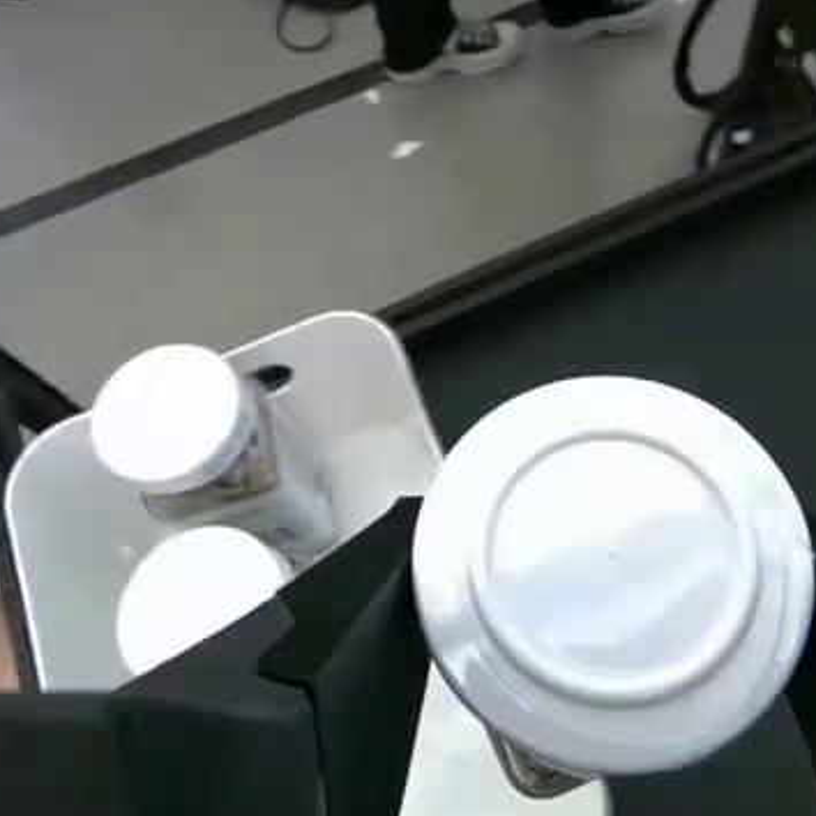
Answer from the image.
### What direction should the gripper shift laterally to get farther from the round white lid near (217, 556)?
right

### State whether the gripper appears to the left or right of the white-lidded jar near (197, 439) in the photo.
right

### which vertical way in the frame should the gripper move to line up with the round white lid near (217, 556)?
down

